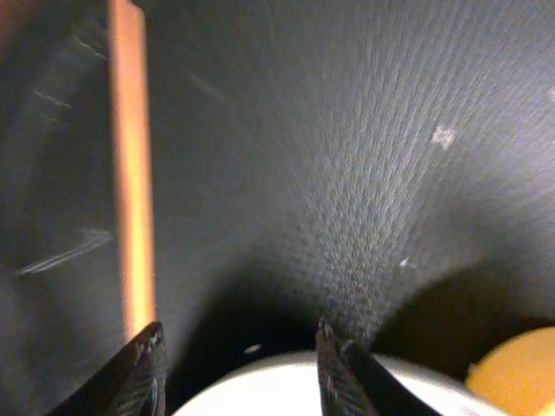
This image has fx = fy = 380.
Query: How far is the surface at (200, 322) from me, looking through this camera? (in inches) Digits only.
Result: 7.3
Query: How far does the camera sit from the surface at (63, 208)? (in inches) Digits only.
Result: 6.3
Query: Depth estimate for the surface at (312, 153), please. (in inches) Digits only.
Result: 6.9
